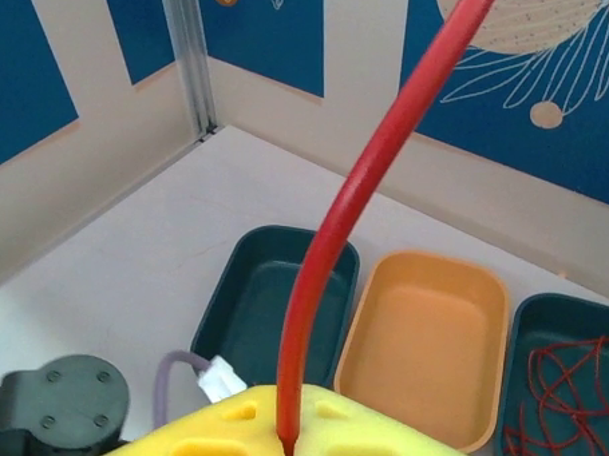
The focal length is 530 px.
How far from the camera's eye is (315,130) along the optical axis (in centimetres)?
86.7

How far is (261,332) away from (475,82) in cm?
40.5

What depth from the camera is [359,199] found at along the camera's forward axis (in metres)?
0.060

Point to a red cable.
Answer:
(391, 133)

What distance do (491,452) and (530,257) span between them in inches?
11.82

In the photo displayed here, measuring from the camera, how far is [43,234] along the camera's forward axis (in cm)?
83.6

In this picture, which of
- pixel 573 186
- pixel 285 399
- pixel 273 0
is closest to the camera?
pixel 285 399

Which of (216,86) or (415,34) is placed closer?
(415,34)

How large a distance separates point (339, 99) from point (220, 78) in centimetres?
25.7

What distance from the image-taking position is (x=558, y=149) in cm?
63.0

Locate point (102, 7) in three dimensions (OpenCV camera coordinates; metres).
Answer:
(-0.296, -0.323, 0.751)

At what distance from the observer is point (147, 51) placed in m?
0.853

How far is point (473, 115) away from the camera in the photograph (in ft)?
2.201

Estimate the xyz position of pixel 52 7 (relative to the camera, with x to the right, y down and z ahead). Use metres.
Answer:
(-0.339, -0.298, 0.688)

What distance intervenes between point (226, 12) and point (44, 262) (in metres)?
0.477

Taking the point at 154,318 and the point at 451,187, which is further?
the point at 451,187

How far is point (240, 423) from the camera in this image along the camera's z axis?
0.077m

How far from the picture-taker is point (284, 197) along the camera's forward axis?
2.775ft
